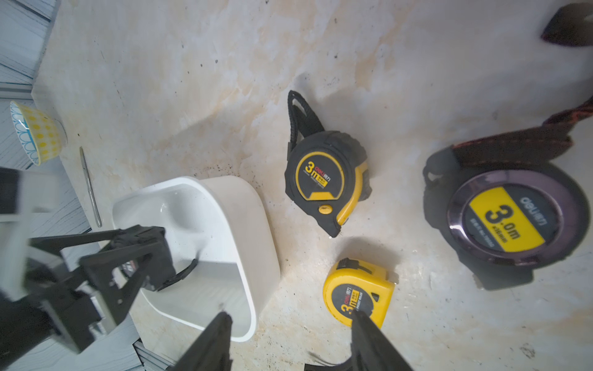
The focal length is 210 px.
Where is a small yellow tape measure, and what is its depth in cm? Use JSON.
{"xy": [357, 287], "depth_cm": 17.4}
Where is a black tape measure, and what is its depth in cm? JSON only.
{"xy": [326, 174], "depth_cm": 14.9}
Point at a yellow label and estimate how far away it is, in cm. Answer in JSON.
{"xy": [493, 205], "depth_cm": 10.8}
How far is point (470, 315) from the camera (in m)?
0.16
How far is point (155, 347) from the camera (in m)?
0.57
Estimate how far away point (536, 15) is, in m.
0.10
